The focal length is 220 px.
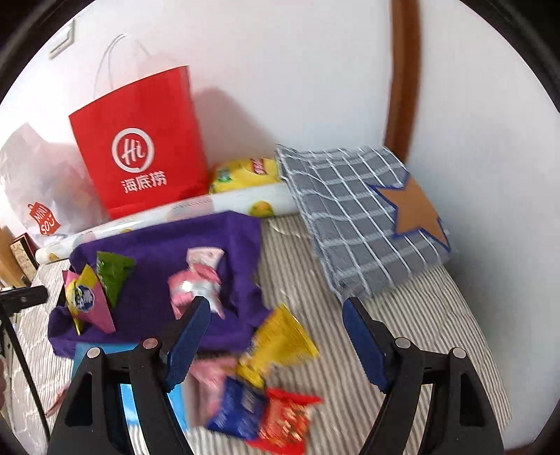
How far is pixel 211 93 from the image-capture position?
1.137ft

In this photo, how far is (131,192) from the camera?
332 millimetres

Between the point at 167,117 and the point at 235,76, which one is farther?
the point at 235,76

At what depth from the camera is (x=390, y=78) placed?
1.171 ft

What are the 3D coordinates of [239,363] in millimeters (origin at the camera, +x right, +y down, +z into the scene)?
(-38, 123, 195)

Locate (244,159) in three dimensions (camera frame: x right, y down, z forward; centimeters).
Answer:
(-6.7, -17.8, 43.2)

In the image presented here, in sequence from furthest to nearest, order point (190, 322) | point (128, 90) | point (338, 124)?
point (338, 124) > point (128, 90) > point (190, 322)

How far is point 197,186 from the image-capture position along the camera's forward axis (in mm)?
357

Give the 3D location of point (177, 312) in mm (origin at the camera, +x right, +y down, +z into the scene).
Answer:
(-109, 76, 212)

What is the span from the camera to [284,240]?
1.116 ft

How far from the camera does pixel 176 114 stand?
0.835ft

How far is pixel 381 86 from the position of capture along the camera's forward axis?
0.377 m

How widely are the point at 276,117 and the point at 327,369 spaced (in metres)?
0.466

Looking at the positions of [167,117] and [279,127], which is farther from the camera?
[279,127]

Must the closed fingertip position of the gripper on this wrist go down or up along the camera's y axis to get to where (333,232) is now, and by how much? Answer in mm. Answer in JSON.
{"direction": "up", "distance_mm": 50}

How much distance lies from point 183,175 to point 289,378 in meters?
0.340

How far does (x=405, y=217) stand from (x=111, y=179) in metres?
0.533

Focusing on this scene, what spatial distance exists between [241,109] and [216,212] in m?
0.237

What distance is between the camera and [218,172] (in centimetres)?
39.9

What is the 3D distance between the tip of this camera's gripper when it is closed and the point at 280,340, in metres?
0.077

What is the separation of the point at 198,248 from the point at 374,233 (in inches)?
10.42

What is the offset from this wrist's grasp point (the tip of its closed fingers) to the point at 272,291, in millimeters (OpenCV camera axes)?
(-6, 26, 148)

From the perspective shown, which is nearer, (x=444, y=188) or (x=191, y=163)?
(x=191, y=163)

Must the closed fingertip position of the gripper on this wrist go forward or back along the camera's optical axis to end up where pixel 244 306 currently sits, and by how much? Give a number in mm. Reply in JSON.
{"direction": "forward", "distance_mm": 91}

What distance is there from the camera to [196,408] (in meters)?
0.141

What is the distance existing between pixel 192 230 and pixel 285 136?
295mm

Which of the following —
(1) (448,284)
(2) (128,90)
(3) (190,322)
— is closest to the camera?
(3) (190,322)
